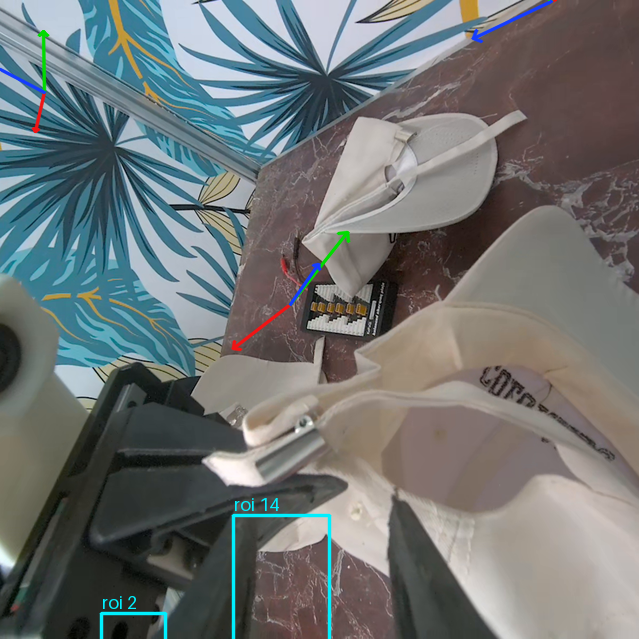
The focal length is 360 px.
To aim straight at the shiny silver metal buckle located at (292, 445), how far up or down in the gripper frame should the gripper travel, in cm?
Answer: up 0.3
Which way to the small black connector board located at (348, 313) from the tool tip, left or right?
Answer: right
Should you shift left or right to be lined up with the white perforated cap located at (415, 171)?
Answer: right
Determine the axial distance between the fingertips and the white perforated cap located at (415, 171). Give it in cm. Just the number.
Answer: 34.2
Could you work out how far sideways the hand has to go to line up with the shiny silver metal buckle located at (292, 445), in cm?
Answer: left 0.9
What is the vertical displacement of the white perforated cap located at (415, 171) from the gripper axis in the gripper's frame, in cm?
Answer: up 4.4
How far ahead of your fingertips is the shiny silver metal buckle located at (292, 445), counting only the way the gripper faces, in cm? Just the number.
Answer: 2.1
